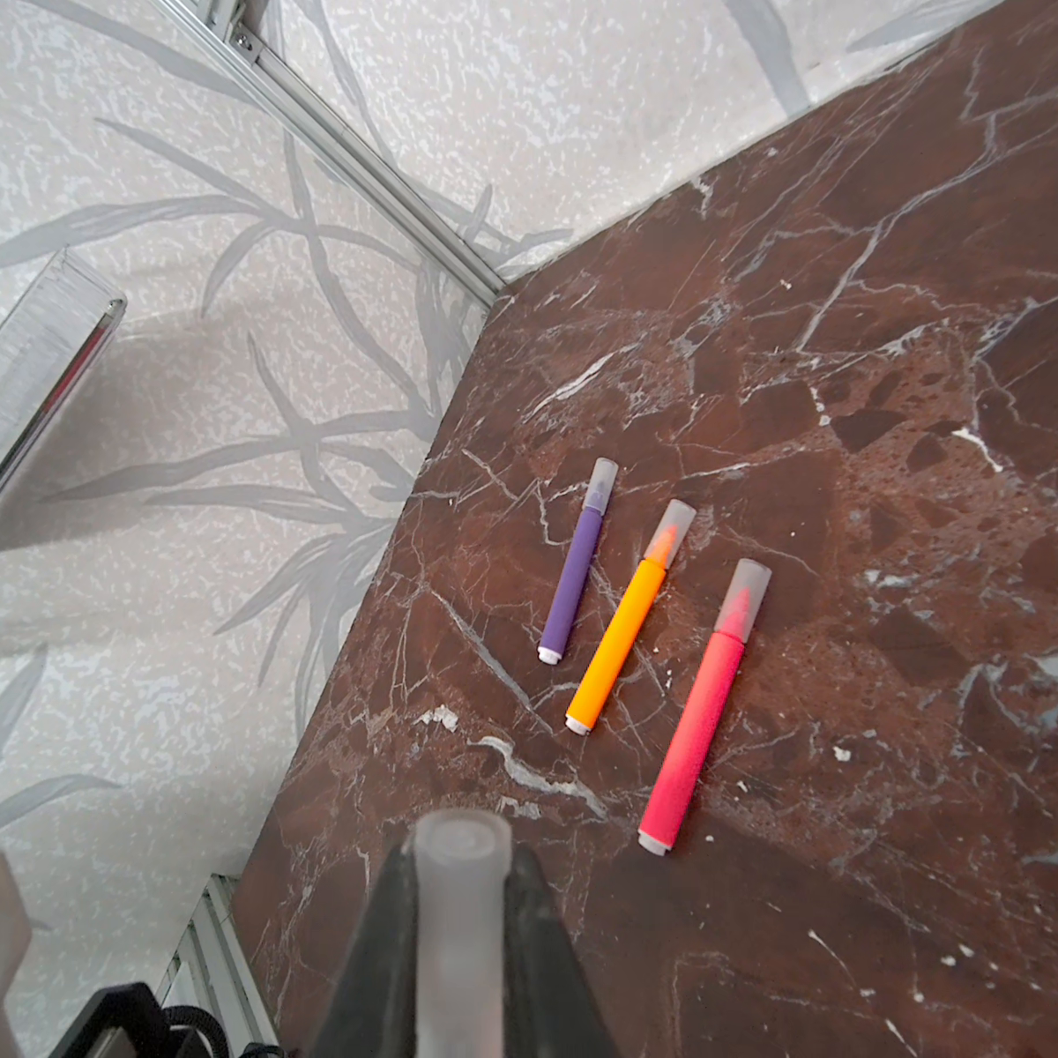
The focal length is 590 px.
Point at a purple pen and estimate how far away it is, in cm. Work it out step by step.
Pixel: (565, 604)
Endpoints: (546, 663), (609, 460)
Apparent size = sqrt((609 - 546)^2 + (663 - 460)^2) = 213 px
Real size: about 13.7 cm
Distance from the camera = focal length * real size / apparent size = 590 * 13.7 / 213 = 37.9 cm
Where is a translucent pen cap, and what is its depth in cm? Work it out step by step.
Pixel: (671, 531)
Endpoints: (656, 561), (685, 503)
Apparent size = sqrt((685 - 656)^2 + (561 - 503)^2) = 65 px
Real size: about 3.5 cm
Distance from the camera = focal length * real size / apparent size = 590 * 3.5 / 65 = 31.8 cm
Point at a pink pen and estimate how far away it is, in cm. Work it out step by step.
Pixel: (671, 795)
Endpoints: (651, 852), (755, 562)
Apparent size = sqrt((755 - 651)^2 + (852 - 562)^2) = 308 px
Real size: about 13.6 cm
Distance from the camera = focal length * real size / apparent size = 590 * 13.6 / 308 = 26.1 cm
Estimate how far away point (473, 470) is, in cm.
58.2
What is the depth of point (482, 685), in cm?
42.5
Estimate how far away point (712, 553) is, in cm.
32.3
